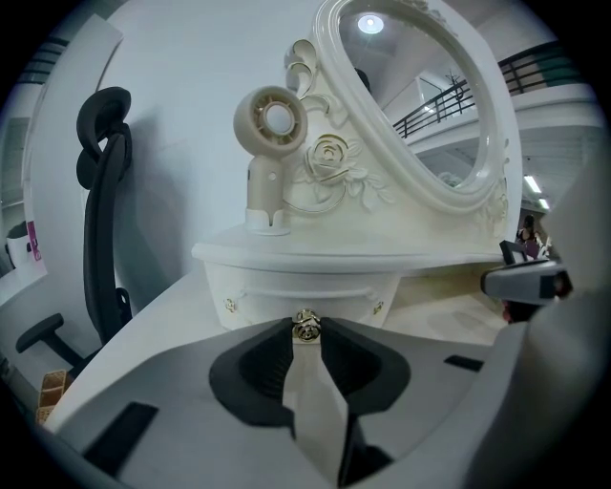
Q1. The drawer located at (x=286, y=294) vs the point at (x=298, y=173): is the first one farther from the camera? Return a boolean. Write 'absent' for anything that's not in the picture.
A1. false

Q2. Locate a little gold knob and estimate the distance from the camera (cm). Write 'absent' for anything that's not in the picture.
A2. (x=305, y=329), 10.9 centimeters

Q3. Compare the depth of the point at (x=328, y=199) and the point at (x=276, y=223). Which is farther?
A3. the point at (x=328, y=199)

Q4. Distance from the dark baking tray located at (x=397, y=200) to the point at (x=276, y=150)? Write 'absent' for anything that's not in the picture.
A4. absent

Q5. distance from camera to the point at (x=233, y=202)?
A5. 24.0 centimeters

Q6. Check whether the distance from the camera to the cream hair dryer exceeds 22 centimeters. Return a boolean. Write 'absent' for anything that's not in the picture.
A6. false

